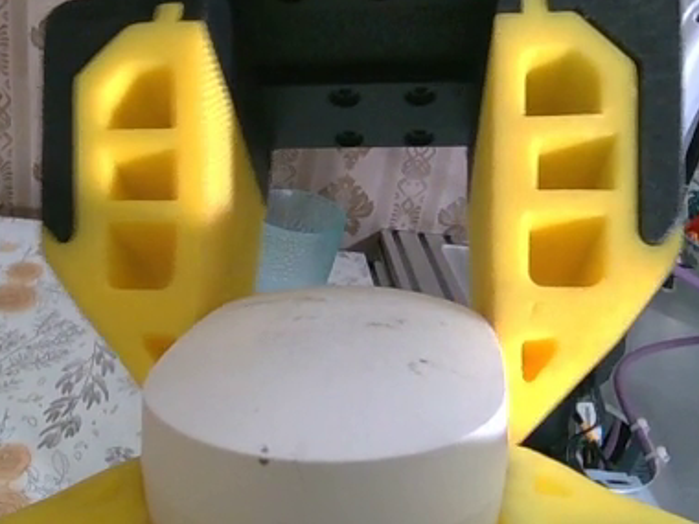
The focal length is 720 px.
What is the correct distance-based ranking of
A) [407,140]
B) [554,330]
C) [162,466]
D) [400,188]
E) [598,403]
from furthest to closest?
[400,188] > [598,403] > [407,140] > [554,330] > [162,466]

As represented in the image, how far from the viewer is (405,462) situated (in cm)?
6.3

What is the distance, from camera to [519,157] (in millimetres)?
98

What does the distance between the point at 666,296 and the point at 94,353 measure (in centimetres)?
57.2

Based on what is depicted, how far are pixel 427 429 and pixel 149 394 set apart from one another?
0.091ft

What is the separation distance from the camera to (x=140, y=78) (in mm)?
105

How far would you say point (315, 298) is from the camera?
0.285 ft

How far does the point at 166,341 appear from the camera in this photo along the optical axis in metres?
0.102

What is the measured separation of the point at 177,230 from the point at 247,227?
3.0cm

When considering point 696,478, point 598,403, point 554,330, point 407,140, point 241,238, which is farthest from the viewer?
point 598,403

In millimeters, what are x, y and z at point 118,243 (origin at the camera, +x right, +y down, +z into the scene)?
(-34, -3, 104)

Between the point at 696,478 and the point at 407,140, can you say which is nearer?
the point at 407,140

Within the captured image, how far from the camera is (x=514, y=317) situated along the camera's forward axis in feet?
0.319

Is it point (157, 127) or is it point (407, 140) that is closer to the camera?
point (157, 127)

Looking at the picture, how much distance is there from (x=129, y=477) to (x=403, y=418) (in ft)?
0.120

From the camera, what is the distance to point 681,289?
0.785 metres

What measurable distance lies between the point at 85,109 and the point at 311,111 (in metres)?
0.057

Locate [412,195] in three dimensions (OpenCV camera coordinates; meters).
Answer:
(0.066, -0.071, 0.763)

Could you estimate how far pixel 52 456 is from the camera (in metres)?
0.424

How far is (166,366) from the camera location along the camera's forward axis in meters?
0.075

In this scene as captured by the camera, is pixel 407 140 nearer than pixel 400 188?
Yes

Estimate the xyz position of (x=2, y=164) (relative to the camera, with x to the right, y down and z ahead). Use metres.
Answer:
(-0.345, -0.097, 0.692)

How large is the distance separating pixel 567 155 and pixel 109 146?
6.5 centimetres
